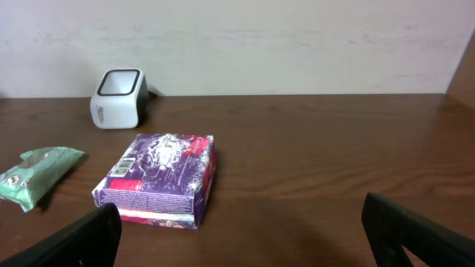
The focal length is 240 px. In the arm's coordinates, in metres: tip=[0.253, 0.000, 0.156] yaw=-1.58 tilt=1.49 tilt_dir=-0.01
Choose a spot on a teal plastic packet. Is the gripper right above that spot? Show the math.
Teal plastic packet: pixel (28, 180)
Going straight down, the gripper lands: below the picture
Offset right in the picture ≈ -0.251 m
Offset up in the picture ≈ 0.155 m
Picture right, in the arm's axes = (cos(yaw), sin(yaw)) = (cos(-1.58), sin(-1.58)) = (-0.009, -1.000)
Picture up, in the arm's axes = (-sin(yaw), cos(yaw)) = (1.000, -0.009)
Move = offset right × picture right + offset up × picture up = -0.251 × (-0.009, -1.000) + 0.155 × (1.000, -0.009) = (0.157, 0.250) m
Goal = tip + move = (0.253, 0.000) + (0.157, 0.250) = (0.410, 0.250) m
Distance to move = √(0.157² + 0.250²) = 0.295 m
Lined up (within 0.02 m)? 0.295 ≥ 0.02, so no
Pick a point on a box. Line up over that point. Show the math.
Box: pixel (156, 185)
Going straight down, the gripper lands: below the picture
Offset right in the picture ≈ -0.087 m
Offset up in the picture ≈ 0.132 m
Picture right, in the arm's axes = (cos(yaw), sin(yaw)) = (cos(-1.58), sin(-1.58)) = (-0.009, -1.000)
Picture up, in the arm's axes = (-sin(yaw), cos(yaw)) = (1.000, -0.009)
Move = offset right × picture right + offset up × picture up = -0.087 × (-0.009, -1.000) + 0.132 × (1.000, -0.009) = (0.133, 0.086) m
Goal = tip + move = (0.253, 0.000) + (0.133, 0.086) = (0.386, 0.086) m
Distance to move = √(0.133² + 0.086²) = 0.158 m
Already lined up (within 0.02 m)? 0.158 ≥ 0.02, so no
